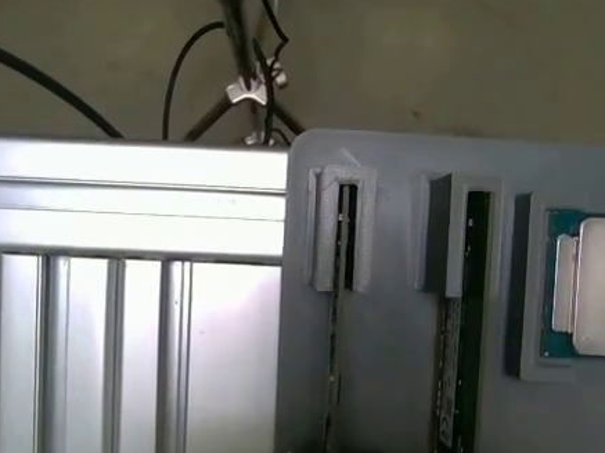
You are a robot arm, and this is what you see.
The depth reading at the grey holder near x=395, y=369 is 171 mm.
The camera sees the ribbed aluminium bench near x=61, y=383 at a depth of 176 mm.
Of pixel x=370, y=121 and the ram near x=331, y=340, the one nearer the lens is the ram near x=331, y=340.
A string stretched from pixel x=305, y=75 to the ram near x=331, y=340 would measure 936 mm.
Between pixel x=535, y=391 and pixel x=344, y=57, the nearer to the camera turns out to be pixel x=535, y=391.
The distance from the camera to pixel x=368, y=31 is 1065 mm.
